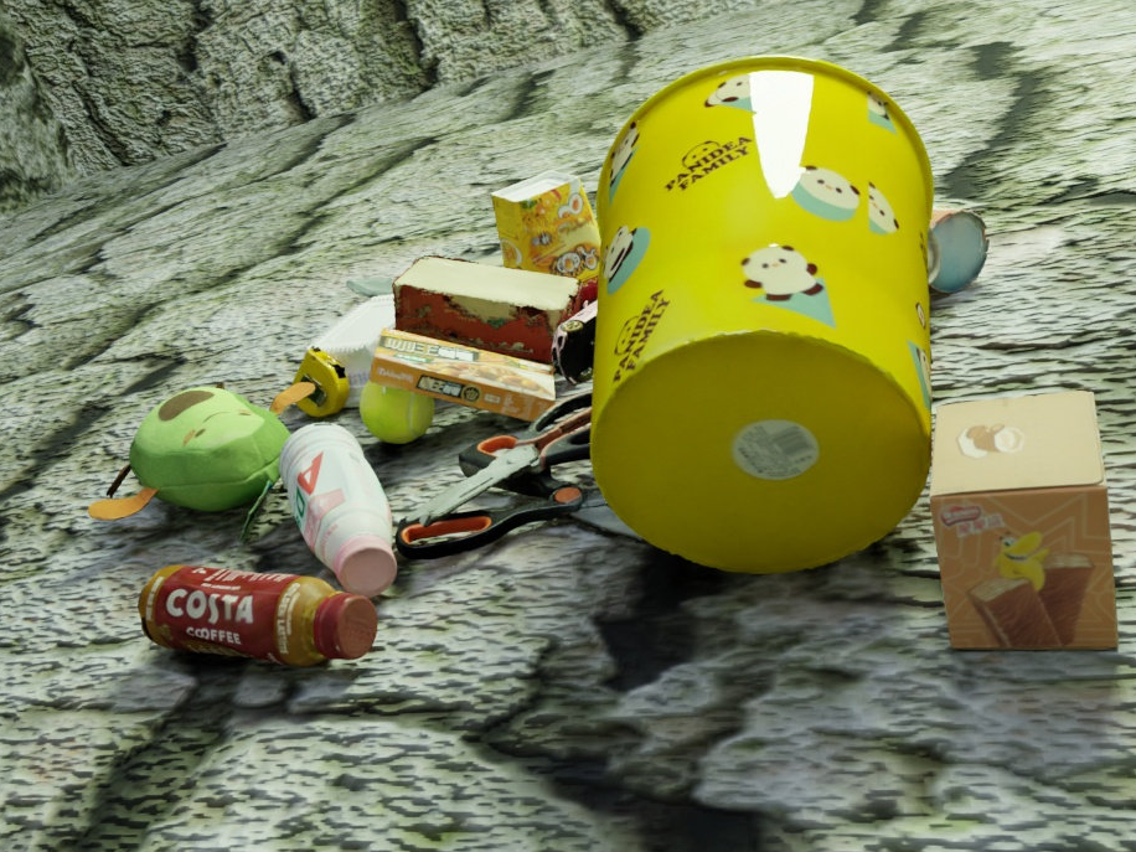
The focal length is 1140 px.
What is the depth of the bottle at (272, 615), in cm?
74.1
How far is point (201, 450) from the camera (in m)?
0.948
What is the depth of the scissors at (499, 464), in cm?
82.2
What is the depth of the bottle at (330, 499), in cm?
83.9
